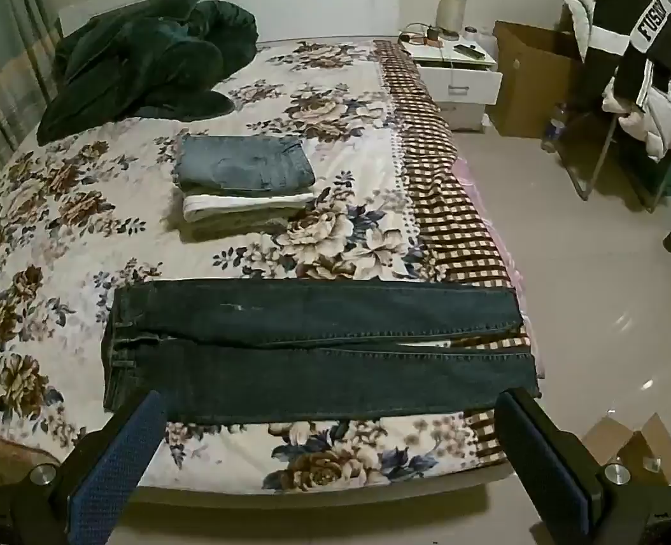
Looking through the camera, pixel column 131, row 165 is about 1.07 meters away.
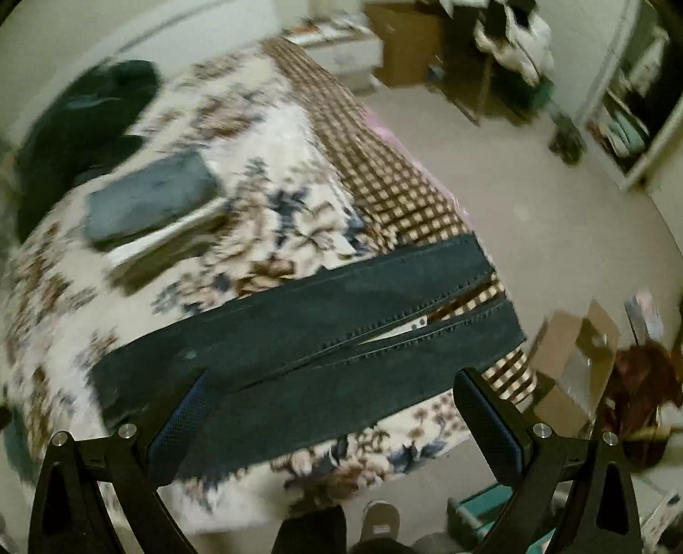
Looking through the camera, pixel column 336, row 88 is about 0.71 meters away.
